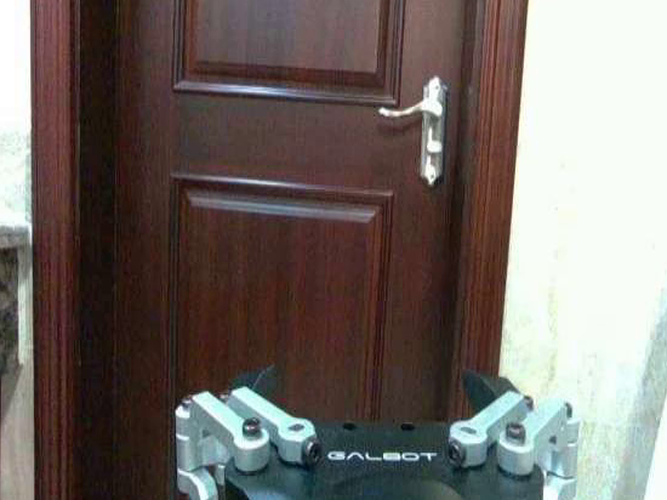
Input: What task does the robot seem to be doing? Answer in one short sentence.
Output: It seems to be approaching a closed door, perhaps to open it.
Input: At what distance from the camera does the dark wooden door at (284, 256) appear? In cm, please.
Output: approximately 76.2 centimeters
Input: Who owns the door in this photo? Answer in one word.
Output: Unknown
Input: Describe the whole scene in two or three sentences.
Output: A closed, dark reddish-brown wooden door with raised panels fills most of the view, with a silver lever handle on its right side. Pale walls are visible on both sides of the frame. A black and silver robot gripper marked with white lettering appears at the bottom.
